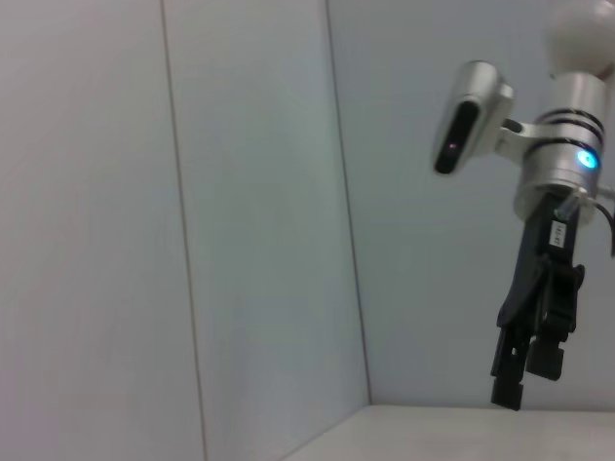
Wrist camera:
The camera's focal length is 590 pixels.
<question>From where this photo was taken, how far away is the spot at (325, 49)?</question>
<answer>91.8 cm</answer>
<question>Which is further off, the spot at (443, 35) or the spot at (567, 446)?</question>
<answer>The spot at (443, 35)</answer>
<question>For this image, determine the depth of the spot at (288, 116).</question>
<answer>81.4 cm</answer>
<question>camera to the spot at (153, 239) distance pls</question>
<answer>58.2 cm</answer>
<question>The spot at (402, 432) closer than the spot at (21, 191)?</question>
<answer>No</answer>
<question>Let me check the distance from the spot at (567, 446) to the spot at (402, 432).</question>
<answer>20.3 cm</answer>
